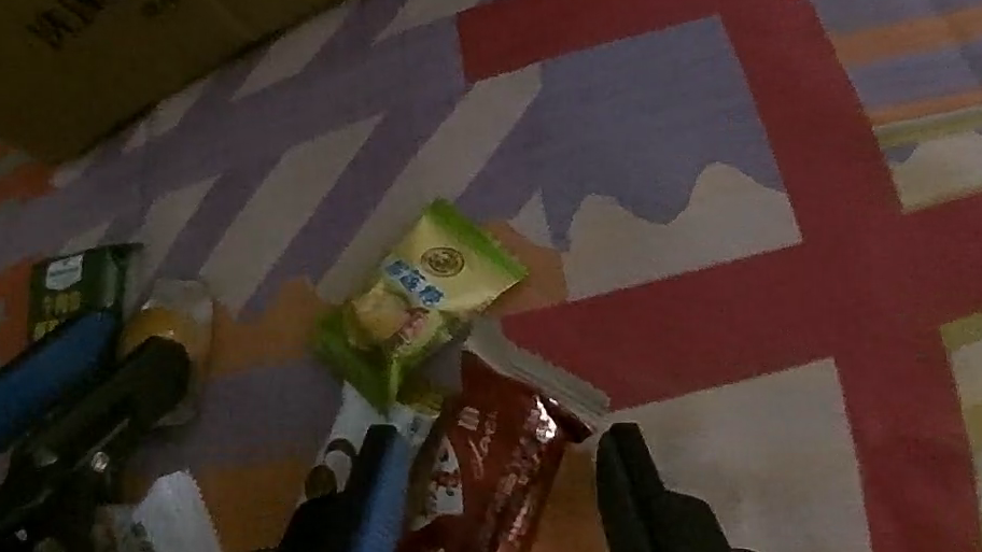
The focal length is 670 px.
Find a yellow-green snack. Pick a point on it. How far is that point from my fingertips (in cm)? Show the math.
Where the fingertips would meet: pixel (507, 447), depth ≈ 12.9 cm
Yellow-green snack: pixel (447, 268), depth ≈ 14.6 cm
Ahead = object depth − fingertip depth = 14.6 − 12.9 = 1.7 cm
Right of the fingertips ≈ -1.3 cm
Down from the fingertips ≈ -3.6 cm
Straight-line distance = √(ahead² + right² + down²) = √(1.7² + (-1.3)² + (-3.6)²) = 4.2 cm
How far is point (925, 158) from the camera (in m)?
0.128
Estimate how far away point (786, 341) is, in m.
0.127
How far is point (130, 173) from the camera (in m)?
0.201
